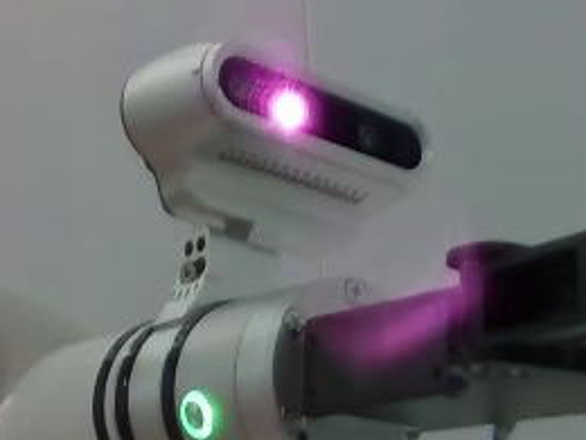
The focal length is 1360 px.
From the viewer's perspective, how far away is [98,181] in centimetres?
139.0

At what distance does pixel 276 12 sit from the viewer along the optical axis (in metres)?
1.331

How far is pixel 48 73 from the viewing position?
136.9 centimetres

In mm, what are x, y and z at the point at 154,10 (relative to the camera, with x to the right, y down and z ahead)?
(-130, -198, 1345)

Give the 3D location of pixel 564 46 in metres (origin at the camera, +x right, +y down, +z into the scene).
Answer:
(0.260, -0.167, 1.304)

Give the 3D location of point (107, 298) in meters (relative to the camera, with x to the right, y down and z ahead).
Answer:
(-0.187, 0.081, 1.413)

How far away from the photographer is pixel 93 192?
139.2 centimetres

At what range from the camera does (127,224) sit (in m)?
1.397

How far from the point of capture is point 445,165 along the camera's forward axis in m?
1.340

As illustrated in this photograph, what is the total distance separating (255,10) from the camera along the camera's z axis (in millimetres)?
1333

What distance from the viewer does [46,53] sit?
4.474ft

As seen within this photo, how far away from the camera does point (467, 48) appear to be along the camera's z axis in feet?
4.304
